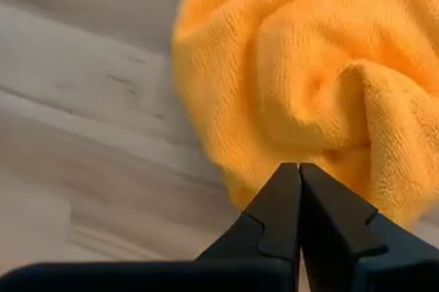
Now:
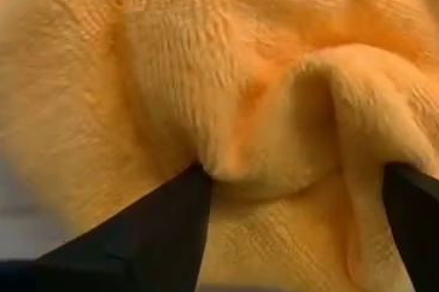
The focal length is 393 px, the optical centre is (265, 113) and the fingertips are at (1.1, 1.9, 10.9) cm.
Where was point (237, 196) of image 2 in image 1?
[305, 141]
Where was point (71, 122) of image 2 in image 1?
[221, 85]
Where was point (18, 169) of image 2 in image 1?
[188, 108]
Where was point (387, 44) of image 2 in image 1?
[405, 71]
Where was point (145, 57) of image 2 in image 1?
[263, 50]
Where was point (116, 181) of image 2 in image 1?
[235, 119]
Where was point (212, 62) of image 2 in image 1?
[298, 56]
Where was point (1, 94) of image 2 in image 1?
[192, 66]
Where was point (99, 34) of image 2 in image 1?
[244, 42]
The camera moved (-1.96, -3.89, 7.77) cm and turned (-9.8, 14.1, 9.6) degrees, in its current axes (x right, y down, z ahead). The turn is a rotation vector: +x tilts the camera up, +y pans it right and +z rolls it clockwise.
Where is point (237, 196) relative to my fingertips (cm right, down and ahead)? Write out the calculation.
Same point in image 1: (305, 141)
Lens distortion: small
Without the rotation = (305, 141) rotated by (9.8, -14.1, -9.6) degrees = (206, 75)
Disparity in y = 75 − 196 = -121 px
Pixels from centre = 75 − 113 = -38 px
Depth = (focal length × move down − pixels from centre × move ahead) ÷ disparity = (393 × (-3.89) − (-38) × 7.77) ÷ (-121) = (-1528.77 − (-295.26)) ÷ (-121) = -1233.51 ÷ (-121) = 10.2 cm
Right of the camera = (x − centre x) × depth ÷ focal length = (237 − 265) × 10.2 ÷ 393 = -0.7 cm
Down from the camera = (y − centre y) × depth ÷ focal length = (196 − 113) × 10.2 ÷ 393 = 2.2 cm
Offset = (right, down, depth) − fingertips = (-0.7, 2.2, 10.2) − (1.1, 1.9, 10.9) = (-1.8, 0.3, -0.7) cm
Would closing now pinch that exact spot? yes
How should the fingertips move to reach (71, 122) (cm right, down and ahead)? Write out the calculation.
Same point in image 1: (221, 85)
Lens distortion: small
Without the rotation = (221, 85) rotated by (9.8, -14.1, -9.6) degrees = (105, 29)
Disparity in y = 29 − 122 = -93 px
Pixels from centre = 29 − 113 = -84 px
Depth = (focal length × move down − pixels from centre × move ahead) ÷ disparity = (393 × (-3.89) − (-84) × 7.77) ÷ (-93) = (-1528.77 − (-652.68)) ÷ (-93) = -876.09 ÷ (-93) = 9.4 cm
Right of the camera = (x − centre x) × depth ÷ focal length = (71 − 265) × 9.4 ÷ 393 = -4.6 cm
Down from the camera = (y − centre y) × depth ÷ focal length = (122 − 113) × 9.4 ÷ 393 = 0.2 cm
Offset = (right, down, depth) − fingertips = (-4.6, 0.2, 9.4) − (1.1, 1.9, 10.9) = (-5.7, -1.7, -1.5) cm
Would closing now pinch that exact spot? no
